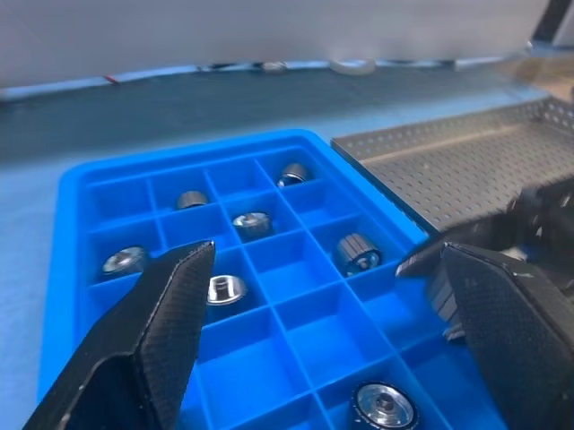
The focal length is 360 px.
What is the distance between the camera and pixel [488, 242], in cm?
roughly 18.2cm
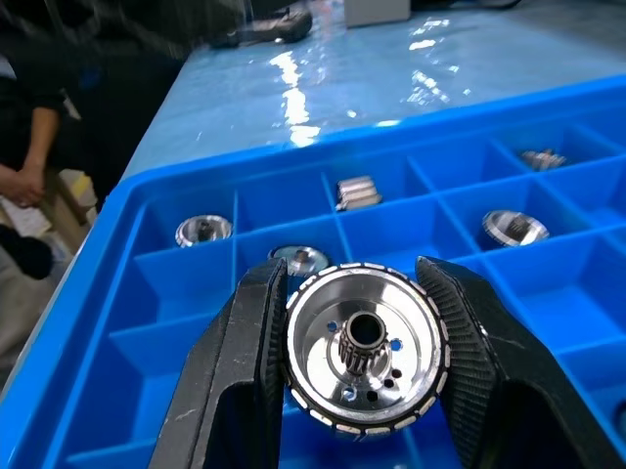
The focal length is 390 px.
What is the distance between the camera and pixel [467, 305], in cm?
roughly 7.3cm
